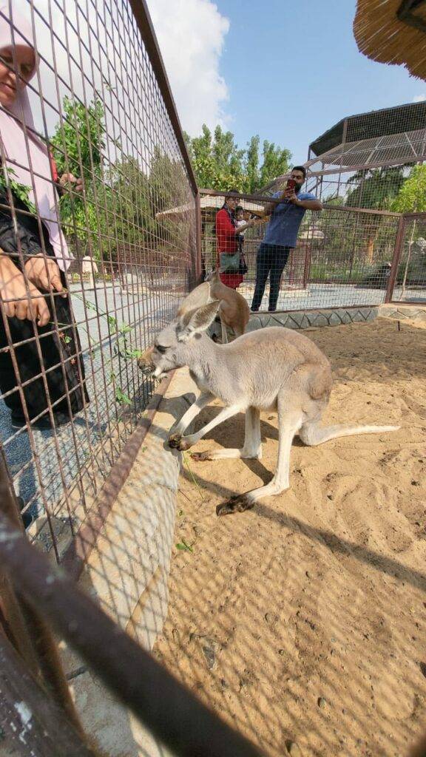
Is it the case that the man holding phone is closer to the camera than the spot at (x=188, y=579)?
Nope.
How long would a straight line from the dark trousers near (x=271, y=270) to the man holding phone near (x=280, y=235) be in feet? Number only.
1.2
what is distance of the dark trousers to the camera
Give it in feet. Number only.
15.0
